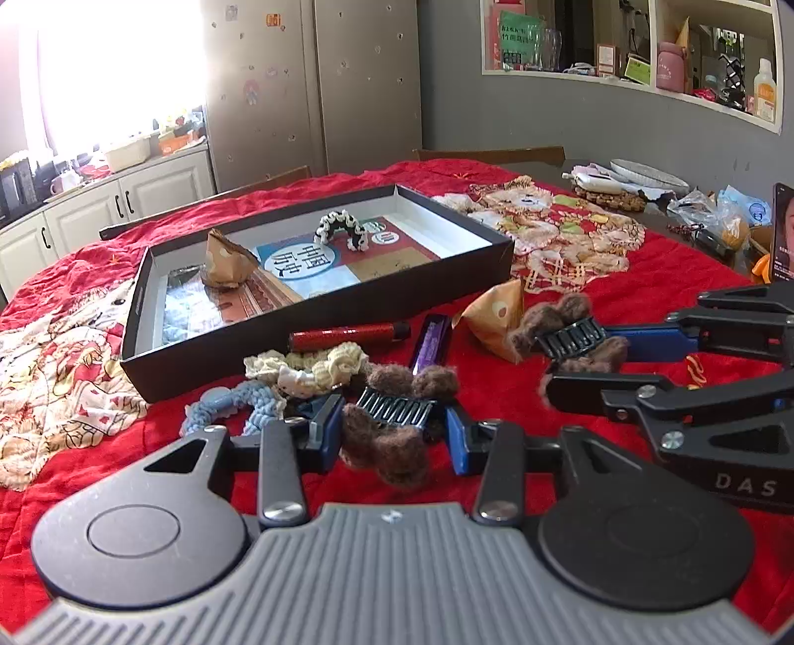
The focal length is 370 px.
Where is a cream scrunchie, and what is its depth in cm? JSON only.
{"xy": [313, 365], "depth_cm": 20.5}
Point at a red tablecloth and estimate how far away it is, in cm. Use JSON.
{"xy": [621, 297], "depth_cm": 29.5}
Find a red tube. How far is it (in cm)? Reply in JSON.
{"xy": [348, 335], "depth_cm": 23.5}
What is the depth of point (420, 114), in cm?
148.6
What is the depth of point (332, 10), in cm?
106.5
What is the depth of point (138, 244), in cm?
44.3
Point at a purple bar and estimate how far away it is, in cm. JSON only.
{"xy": [430, 342], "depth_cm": 24.5}
